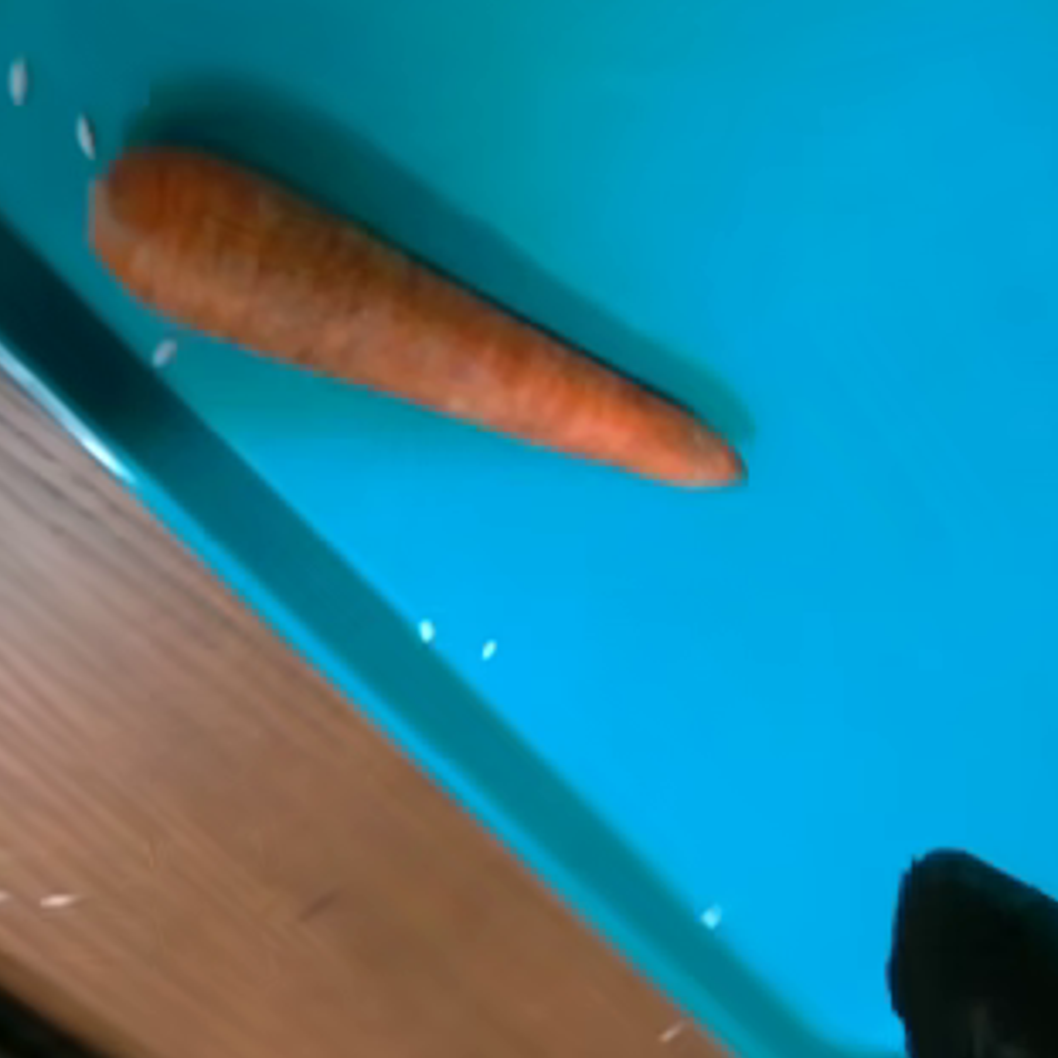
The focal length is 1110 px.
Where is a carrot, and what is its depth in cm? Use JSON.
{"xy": [219, 246], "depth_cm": 17.8}
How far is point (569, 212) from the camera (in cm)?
20.0
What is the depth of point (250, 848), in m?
0.281
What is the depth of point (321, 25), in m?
0.183
